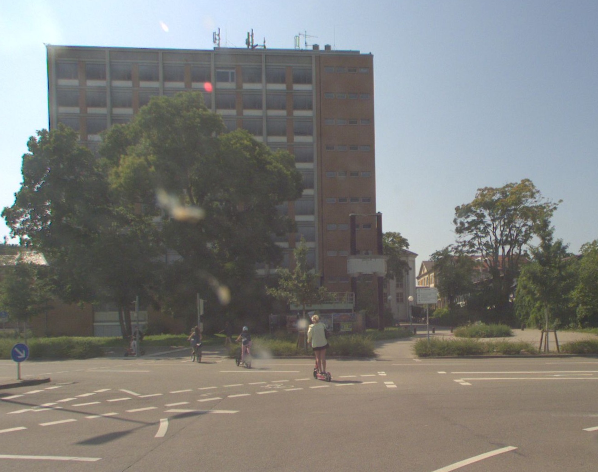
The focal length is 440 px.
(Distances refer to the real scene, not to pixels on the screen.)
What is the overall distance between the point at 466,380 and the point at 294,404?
5253 mm

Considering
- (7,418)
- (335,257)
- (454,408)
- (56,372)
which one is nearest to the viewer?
(454,408)

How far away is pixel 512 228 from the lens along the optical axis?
54852 mm

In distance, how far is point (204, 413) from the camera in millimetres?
8022

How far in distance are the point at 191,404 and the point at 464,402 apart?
18.3 feet

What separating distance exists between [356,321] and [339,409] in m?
25.7

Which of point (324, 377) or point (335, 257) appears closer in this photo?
point (324, 377)

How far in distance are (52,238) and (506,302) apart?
44.1m

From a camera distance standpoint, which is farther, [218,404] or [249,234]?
[249,234]

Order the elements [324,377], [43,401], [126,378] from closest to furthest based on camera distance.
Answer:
[43,401] < [324,377] < [126,378]

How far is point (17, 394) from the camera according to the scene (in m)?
12.2

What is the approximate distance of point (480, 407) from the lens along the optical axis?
7.18 metres

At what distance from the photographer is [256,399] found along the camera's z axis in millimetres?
9337

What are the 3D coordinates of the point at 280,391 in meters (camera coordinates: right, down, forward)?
(-0.41, 3.68, 10.41)

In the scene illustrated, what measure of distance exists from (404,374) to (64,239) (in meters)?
28.6

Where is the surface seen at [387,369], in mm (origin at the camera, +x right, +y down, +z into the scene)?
(3155, 4654, 14895)

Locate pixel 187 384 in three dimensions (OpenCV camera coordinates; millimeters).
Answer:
(-3063, 4152, 12597)

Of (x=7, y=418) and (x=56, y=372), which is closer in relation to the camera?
(x=7, y=418)

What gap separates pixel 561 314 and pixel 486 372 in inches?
1031

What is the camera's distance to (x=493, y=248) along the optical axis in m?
51.7

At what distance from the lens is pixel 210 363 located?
2087cm

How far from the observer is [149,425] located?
7126mm

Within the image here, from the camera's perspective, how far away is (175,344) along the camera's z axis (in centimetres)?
3278
